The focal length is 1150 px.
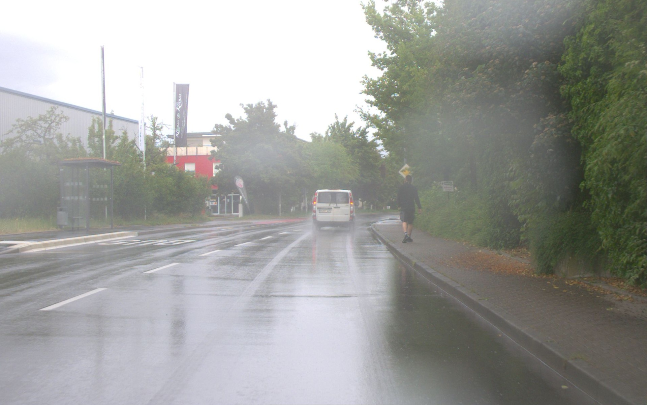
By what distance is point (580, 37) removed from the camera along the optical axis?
16.1 m

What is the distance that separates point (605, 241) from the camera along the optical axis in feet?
53.3

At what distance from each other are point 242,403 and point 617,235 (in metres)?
7.34

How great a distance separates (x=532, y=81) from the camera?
52.2ft

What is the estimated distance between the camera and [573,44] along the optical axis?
16.0m

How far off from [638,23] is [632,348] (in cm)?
382

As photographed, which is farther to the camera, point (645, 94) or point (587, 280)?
point (587, 280)

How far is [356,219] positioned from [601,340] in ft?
130

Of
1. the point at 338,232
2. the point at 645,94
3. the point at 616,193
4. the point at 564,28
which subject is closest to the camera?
the point at 645,94

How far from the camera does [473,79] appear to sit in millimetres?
17321

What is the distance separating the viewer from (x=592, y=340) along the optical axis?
10461mm

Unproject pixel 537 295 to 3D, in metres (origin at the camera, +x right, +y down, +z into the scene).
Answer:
(2.78, 1.24, 14.85)

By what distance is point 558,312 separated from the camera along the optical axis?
41.4ft

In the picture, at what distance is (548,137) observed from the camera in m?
16.9

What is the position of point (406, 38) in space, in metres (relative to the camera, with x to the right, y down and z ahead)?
(3.22, -5.95, 43.46)

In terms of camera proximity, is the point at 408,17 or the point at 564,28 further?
the point at 408,17

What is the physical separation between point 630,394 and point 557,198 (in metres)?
12.0

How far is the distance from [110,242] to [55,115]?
14006mm

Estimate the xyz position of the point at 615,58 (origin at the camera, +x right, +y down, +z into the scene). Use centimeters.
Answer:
(322, -152, 1263)

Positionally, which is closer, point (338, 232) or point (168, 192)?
point (338, 232)

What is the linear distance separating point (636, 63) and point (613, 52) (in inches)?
74.2

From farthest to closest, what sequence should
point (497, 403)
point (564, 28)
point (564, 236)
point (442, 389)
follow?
point (564, 236) → point (564, 28) → point (442, 389) → point (497, 403)

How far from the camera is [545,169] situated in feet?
57.7
